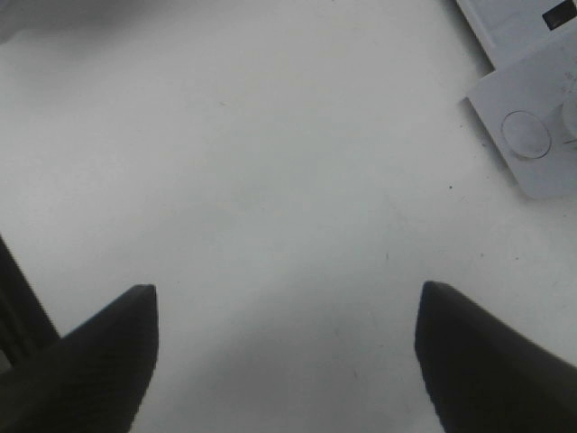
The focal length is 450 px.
The sideways correction needed to align the end effector with the round button at pixel 527,137 is 16.4 cm to the right.
The gripper's remaining advance to be level with the round button at pixel 527,137 is 19.3 cm.
